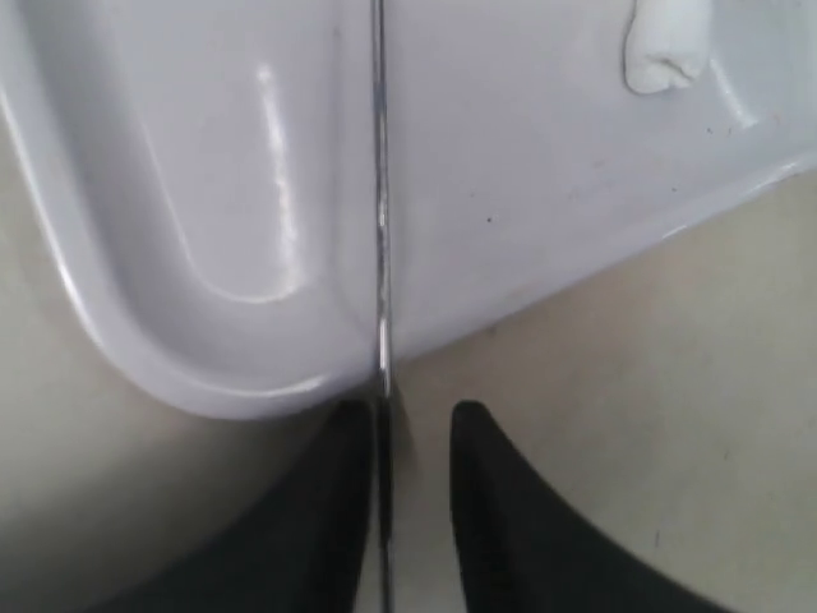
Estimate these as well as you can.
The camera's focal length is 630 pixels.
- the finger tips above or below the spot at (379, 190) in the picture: below
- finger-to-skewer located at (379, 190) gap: 51 mm
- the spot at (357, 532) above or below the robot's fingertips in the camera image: below
